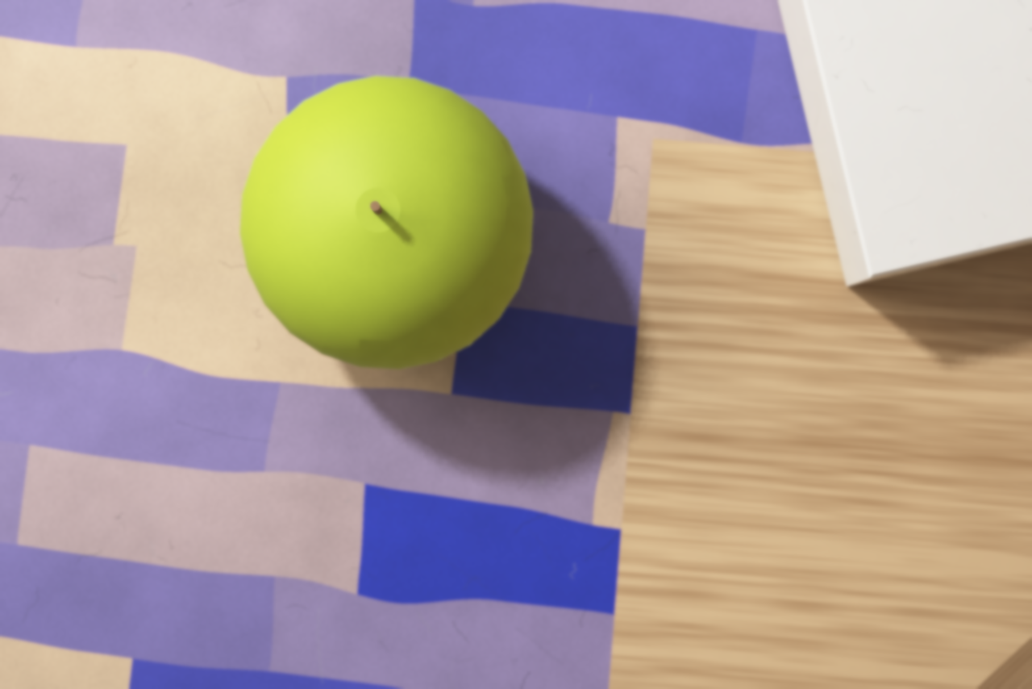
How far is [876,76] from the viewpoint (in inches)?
20.69

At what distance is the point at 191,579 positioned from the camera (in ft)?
1.836

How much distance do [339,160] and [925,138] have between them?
161 millimetres

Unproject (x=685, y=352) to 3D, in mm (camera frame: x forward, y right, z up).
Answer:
(561, 50, -2)

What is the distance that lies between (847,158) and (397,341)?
13.3cm

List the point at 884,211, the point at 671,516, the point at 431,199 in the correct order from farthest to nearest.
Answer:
the point at 671,516 > the point at 884,211 > the point at 431,199

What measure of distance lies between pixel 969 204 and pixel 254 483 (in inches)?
8.59

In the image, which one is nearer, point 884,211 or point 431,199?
point 431,199

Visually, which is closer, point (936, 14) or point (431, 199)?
point (431, 199)

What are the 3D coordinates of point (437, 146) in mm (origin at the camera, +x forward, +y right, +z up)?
(495, -20, 51)

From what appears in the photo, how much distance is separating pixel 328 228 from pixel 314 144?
0.023 meters

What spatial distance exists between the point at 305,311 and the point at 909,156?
0.170m

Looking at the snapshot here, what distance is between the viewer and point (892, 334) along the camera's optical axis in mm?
561

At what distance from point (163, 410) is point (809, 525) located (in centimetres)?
19.1

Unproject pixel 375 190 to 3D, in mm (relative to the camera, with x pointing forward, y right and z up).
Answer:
(489, -36, 39)

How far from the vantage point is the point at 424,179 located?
0.491 meters

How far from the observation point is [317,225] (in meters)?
0.491

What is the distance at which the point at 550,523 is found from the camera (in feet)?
1.837

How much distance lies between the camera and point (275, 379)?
1.842 ft

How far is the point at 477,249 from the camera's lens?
497 mm

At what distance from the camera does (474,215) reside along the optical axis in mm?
495

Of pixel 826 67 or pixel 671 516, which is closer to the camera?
pixel 826 67

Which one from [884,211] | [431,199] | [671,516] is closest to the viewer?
[431,199]
